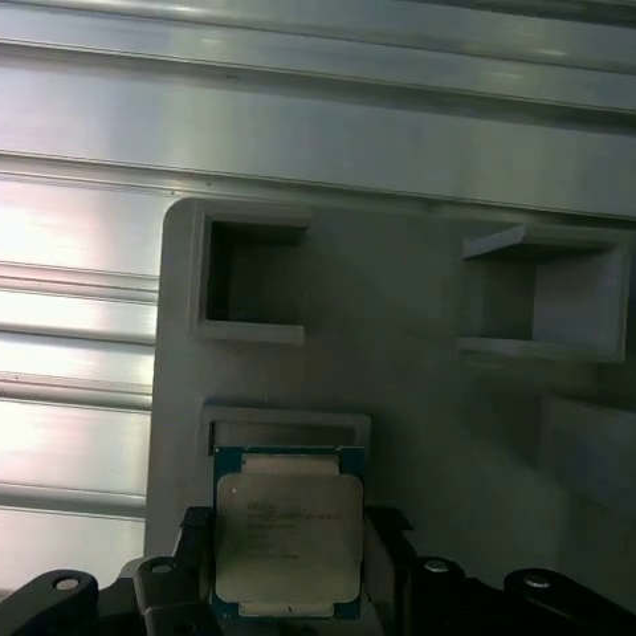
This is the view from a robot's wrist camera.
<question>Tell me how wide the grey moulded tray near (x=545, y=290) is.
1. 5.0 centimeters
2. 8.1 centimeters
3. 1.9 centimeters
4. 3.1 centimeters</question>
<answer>1</answer>
